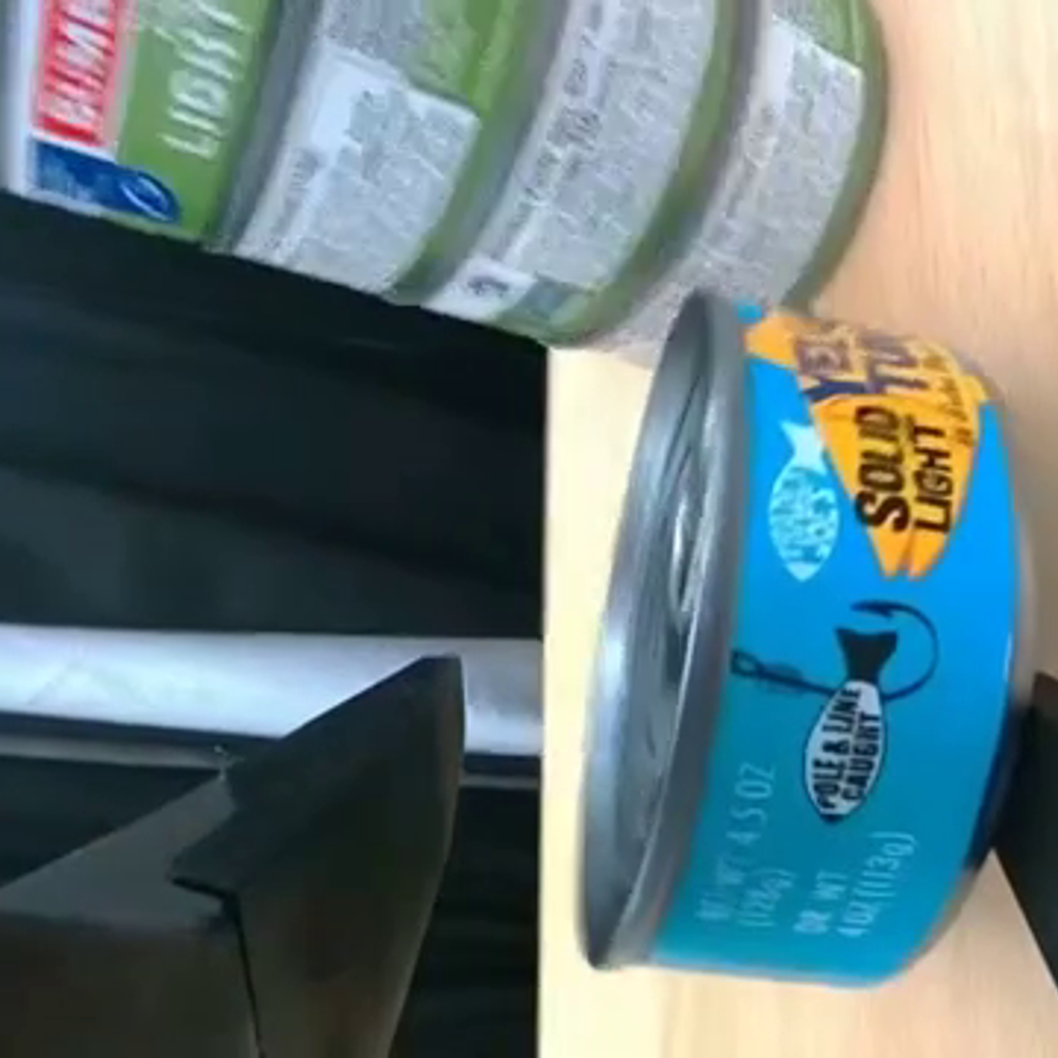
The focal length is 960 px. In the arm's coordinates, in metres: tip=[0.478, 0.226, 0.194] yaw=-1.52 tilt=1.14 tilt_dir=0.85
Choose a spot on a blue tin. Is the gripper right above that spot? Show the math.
Blue tin: pixel (824, 630)
Where the gripper would land: (727, 704)
Gap right in the picture ≈ 0.023 m
Gap up in the picture ≈ 0.003 m
Picture right, in the arm's axes = (cos(yaw), sin(yaw)) = (cos(-1.52), sin(-1.52)) = (0.051, -0.999)
Picture up, in the arm's axes = (-sin(yaw), cos(yaw)) = (0.999, 0.051)
Move = gap right · picture right + gap up · picture up = 0.023 · (0.051, -0.999) + 0.003 · (0.999, 0.051) = (0.004, -0.023) m
Goal = tip + move = (0.478, 0.226) + (0.004, -0.023) = (0.482, 0.203) m
Distance to move = √(0.004² + (-0.023)²) = 0.023 m
Lined up (within 0.02 m)? 0.023 ≥ 0.02, so no
